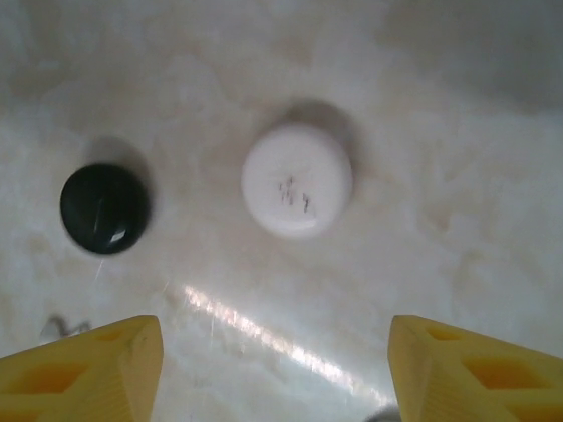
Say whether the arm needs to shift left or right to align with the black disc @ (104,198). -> Left.
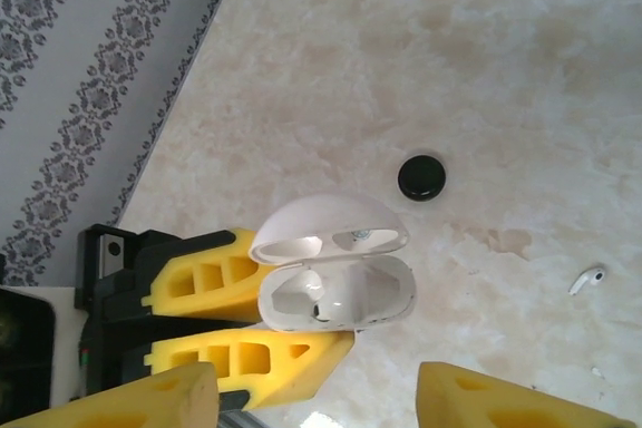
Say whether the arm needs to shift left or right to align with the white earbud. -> Right.
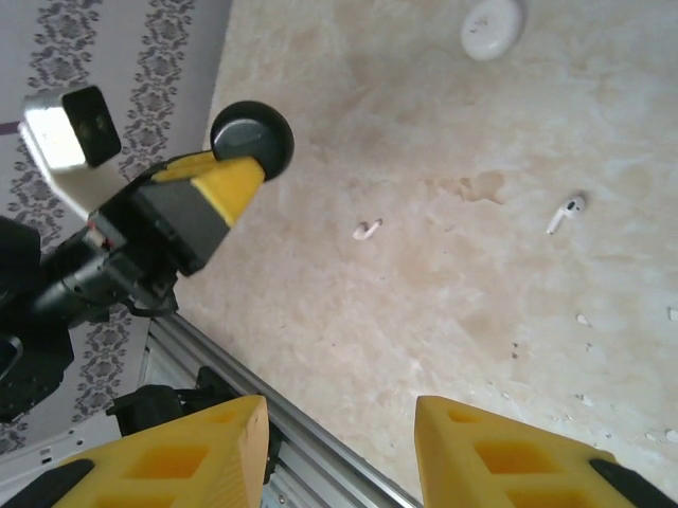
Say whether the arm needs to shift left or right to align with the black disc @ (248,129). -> Left.
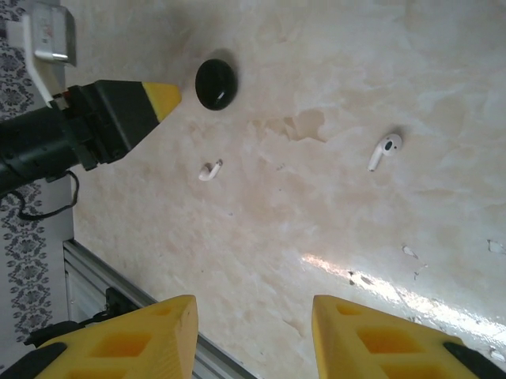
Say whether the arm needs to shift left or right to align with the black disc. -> Left.
